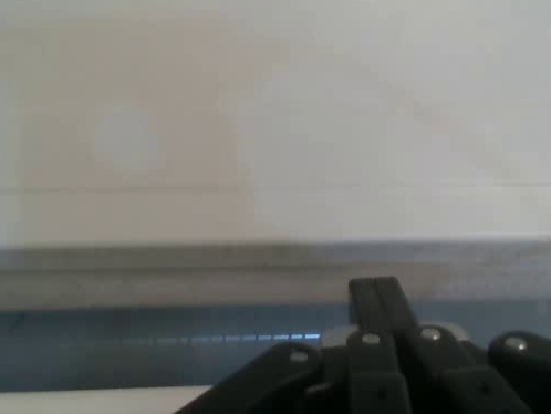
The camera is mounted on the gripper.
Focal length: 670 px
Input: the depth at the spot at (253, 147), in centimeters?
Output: I'd estimate 22.3 centimeters.
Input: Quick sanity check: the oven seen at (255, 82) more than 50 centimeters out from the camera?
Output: no
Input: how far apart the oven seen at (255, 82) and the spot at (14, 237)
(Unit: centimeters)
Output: Close to 9.5 centimeters.
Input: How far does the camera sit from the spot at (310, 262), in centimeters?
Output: The depth is 21.8 centimeters.
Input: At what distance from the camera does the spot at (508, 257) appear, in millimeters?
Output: Maybe 223 millimeters.
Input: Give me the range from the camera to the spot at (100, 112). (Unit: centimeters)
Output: Roughly 22.4 centimeters from the viewpoint.
